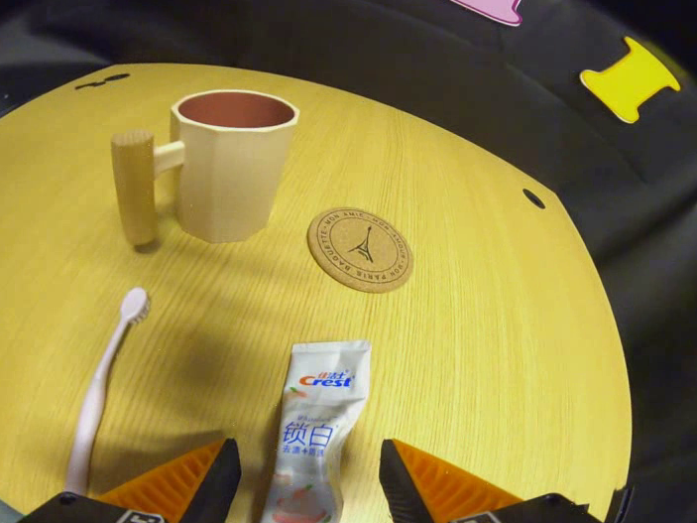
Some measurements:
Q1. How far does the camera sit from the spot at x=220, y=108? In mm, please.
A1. About 194 mm.

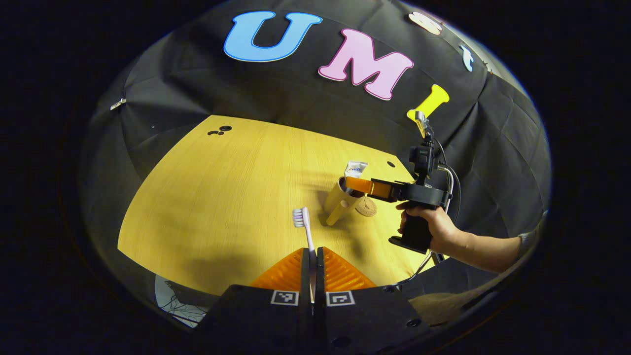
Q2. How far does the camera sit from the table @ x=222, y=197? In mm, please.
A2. About 339 mm.

